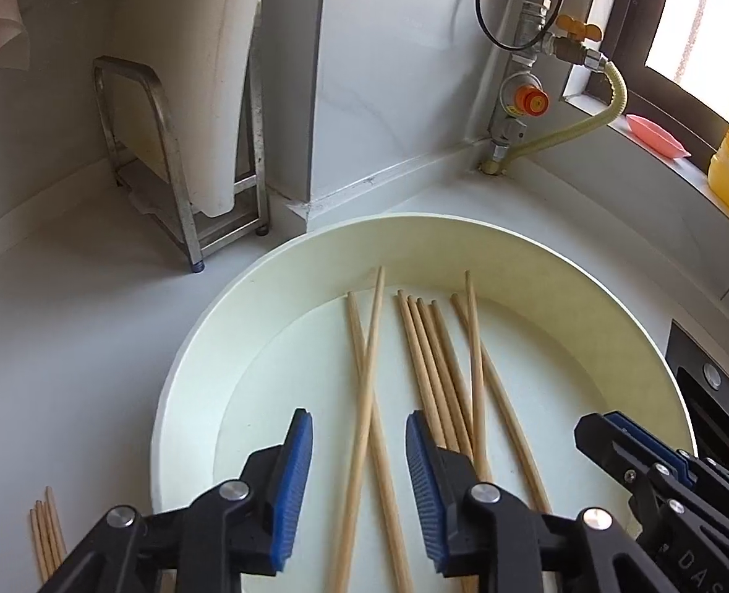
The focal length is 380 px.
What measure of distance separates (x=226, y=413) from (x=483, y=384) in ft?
0.519

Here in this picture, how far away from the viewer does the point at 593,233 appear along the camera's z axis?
16.82 inches

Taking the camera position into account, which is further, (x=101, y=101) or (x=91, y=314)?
(x=101, y=101)

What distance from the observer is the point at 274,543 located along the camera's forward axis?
0.206 ft

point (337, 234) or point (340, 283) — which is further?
point (340, 283)

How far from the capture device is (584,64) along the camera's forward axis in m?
0.299

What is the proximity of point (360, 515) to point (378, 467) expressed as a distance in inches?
1.08

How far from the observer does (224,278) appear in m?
0.298

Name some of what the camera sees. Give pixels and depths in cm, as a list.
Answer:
- pink dish [657,137]: 32.8 cm
- round cream basin [577,294]: 23.9 cm
- metal rack [175,158]: 21.7 cm

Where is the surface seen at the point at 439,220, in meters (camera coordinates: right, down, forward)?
(0.050, -0.051, 0.246)

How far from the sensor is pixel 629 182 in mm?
370

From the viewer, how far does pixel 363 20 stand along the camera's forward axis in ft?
0.720

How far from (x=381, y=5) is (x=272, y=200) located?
0.613ft

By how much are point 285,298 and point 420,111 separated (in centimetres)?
24.2

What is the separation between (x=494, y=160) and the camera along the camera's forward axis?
17.22 inches

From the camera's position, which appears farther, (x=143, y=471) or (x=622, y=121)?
(x=622, y=121)

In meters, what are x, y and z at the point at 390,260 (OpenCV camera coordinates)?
(0.018, -0.025, 0.258)

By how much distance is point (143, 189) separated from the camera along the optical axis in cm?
33.6
